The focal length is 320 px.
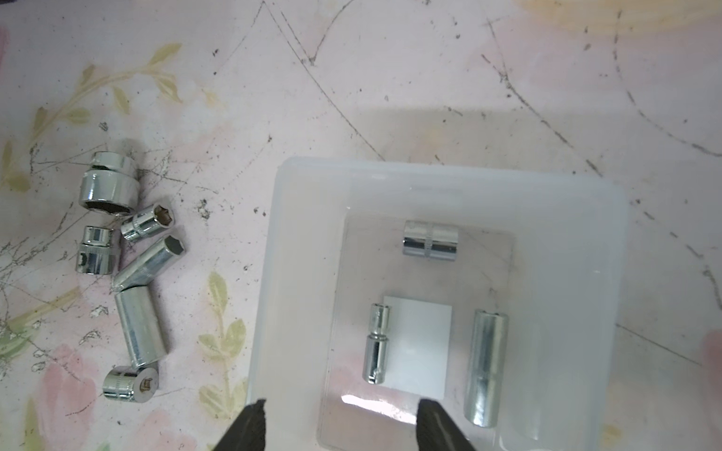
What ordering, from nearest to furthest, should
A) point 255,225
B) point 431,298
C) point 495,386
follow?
point 495,386 → point 431,298 → point 255,225

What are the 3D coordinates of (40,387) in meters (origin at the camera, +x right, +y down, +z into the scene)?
(-0.248, 0.117, 0.221)

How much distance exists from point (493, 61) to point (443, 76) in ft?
0.084

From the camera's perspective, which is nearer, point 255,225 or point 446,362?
point 446,362

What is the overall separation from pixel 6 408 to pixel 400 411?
0.313 metres

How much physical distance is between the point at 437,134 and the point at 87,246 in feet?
0.760

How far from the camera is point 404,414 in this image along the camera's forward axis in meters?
0.167

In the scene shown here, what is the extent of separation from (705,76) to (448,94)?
0.361 ft

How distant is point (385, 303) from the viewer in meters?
0.174

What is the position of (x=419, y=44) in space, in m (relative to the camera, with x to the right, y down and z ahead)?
(0.032, -0.095, 0.185)

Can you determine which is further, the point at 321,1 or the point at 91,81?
the point at 91,81

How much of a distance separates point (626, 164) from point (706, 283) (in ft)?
0.191

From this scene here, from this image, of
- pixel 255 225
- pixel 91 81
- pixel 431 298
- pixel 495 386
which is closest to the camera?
pixel 495 386

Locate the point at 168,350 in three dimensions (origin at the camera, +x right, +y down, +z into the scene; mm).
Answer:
(-131, 79, 202)

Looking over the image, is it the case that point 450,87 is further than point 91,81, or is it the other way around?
point 91,81

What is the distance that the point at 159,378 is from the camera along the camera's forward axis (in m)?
0.201

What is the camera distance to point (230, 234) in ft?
0.655

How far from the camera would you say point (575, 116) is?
16.6 cm

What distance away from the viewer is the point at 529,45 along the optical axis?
174mm

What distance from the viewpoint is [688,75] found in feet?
0.521

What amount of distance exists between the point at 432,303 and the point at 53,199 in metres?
0.295

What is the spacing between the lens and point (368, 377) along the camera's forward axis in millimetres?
172

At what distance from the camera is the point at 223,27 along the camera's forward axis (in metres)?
0.214
